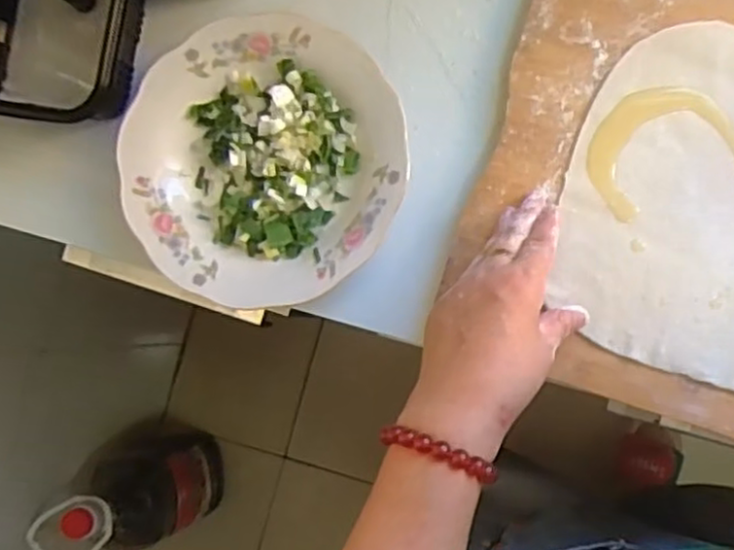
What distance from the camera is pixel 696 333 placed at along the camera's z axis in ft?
1.425

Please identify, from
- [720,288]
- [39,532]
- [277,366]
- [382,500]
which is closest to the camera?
[382,500]

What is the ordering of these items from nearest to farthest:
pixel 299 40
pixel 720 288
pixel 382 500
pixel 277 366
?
pixel 382 500, pixel 720 288, pixel 299 40, pixel 277 366

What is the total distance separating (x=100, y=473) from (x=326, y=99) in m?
0.865

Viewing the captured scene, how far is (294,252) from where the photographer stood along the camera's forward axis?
500 mm

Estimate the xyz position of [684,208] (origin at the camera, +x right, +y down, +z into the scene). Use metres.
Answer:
(0.213, -0.045, 0.441)

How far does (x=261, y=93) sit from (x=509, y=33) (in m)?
0.180

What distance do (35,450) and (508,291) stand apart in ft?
3.493

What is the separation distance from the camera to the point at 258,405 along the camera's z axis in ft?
4.425

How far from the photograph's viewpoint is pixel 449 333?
0.390 meters

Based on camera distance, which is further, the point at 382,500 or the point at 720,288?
the point at 720,288

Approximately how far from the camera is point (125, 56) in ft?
1.757

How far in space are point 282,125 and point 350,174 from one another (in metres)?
0.056

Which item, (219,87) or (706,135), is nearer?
(706,135)

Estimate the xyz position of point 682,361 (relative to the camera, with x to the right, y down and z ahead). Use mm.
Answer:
(210, 58, 433)

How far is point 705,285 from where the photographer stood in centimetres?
43.6

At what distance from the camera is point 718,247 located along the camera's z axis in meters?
0.435

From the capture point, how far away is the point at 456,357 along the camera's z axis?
380 mm

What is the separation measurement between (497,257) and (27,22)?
39.9cm

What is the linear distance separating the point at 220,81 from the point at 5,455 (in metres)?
0.884

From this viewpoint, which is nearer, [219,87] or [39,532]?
[219,87]

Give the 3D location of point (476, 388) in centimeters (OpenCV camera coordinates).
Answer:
(6.0, 6.1, 36.6)

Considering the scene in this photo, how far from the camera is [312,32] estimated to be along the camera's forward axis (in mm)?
497
